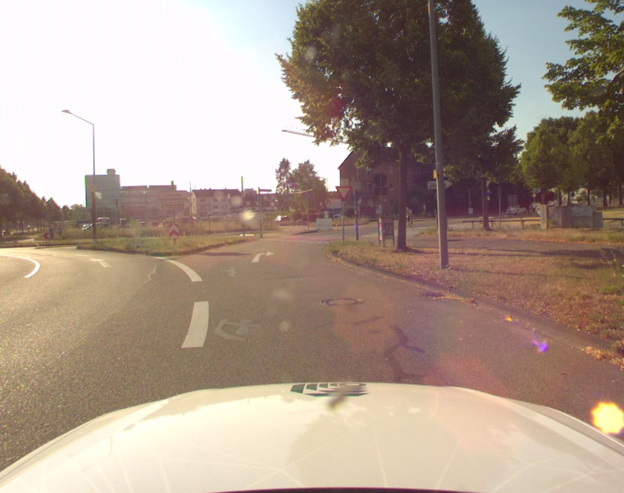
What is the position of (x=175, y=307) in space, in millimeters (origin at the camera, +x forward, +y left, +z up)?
(8083, 2328, -1008)

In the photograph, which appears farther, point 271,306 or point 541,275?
point 541,275

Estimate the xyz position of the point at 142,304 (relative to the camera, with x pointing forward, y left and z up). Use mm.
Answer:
(8590, 3062, -1014)

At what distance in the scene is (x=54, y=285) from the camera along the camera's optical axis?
1146 cm

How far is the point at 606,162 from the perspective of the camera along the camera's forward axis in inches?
2746

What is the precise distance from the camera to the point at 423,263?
12.4m

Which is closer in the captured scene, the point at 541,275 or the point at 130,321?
the point at 130,321

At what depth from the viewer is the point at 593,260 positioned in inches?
428

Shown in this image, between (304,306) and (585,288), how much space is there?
4.57 metres

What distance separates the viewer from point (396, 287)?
9339 millimetres

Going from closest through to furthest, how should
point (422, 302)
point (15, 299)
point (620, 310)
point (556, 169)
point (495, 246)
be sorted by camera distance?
point (620, 310)
point (422, 302)
point (15, 299)
point (495, 246)
point (556, 169)

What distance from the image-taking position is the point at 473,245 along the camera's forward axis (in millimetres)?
18043

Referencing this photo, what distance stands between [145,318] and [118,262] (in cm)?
1154

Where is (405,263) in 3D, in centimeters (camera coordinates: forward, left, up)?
(1256, -254, -43)

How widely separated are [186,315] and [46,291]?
494 centimetres

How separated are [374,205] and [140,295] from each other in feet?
228

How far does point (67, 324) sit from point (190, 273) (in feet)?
19.7

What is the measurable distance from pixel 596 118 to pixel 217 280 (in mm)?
8614

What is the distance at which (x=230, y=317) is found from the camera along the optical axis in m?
7.19

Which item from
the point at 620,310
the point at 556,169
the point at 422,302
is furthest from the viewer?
the point at 556,169

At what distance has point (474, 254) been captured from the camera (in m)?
14.2

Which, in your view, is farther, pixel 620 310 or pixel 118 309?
pixel 118 309

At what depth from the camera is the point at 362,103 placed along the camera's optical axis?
42.6 ft
